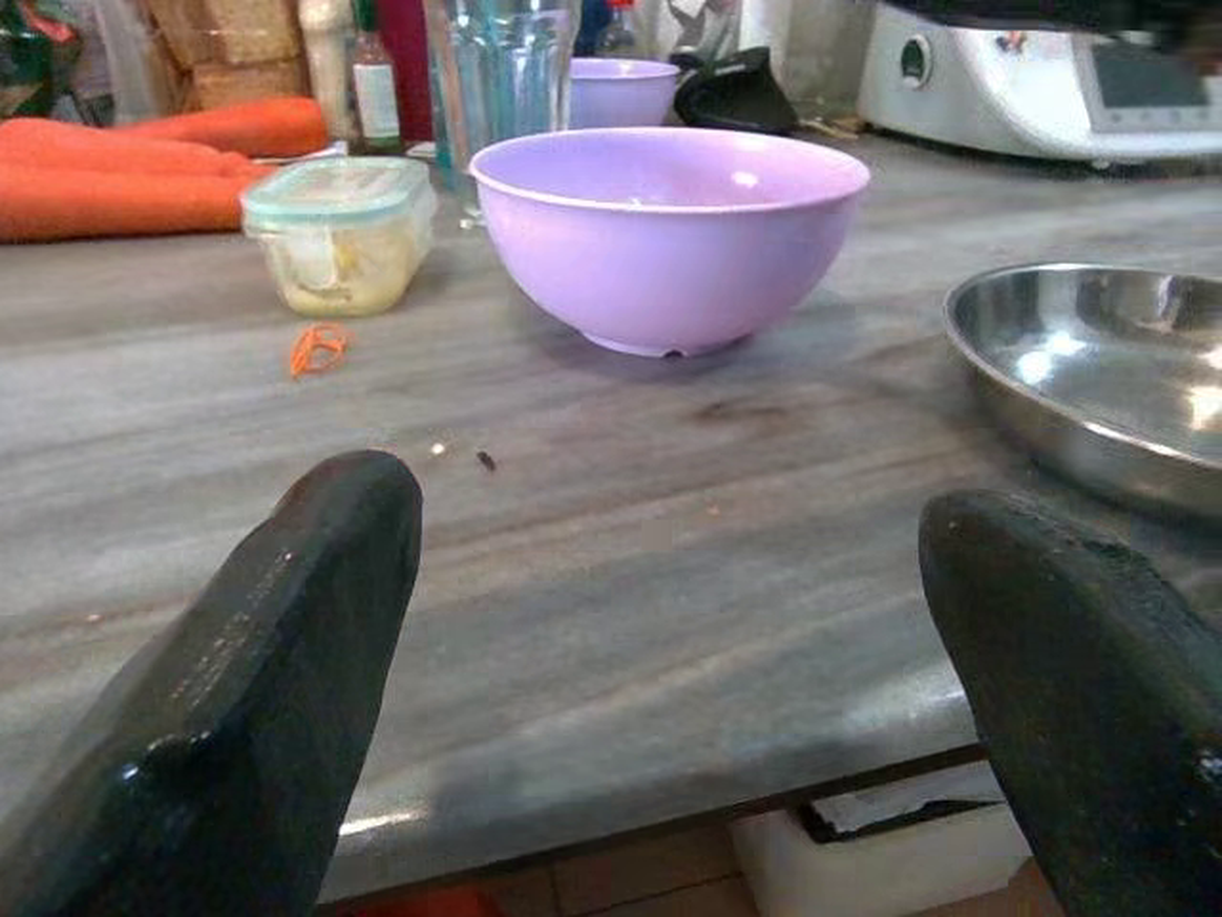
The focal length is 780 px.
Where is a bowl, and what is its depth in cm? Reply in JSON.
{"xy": [669, 232], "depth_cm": 22.1}
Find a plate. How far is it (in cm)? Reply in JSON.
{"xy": [1087, 375], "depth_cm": 25.7}
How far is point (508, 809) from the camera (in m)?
0.135
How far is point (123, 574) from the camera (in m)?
0.182
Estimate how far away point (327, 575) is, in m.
0.072
